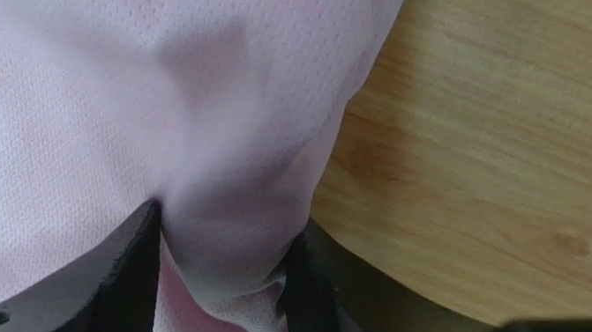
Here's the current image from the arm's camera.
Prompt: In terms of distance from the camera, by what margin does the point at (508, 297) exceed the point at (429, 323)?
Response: Approximately 8.3 centimeters.

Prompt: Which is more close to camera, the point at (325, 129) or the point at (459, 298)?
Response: The point at (325, 129).

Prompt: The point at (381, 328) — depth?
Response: Approximately 7.2 centimeters.

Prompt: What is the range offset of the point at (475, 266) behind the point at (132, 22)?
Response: Approximately 4.1 centimeters.

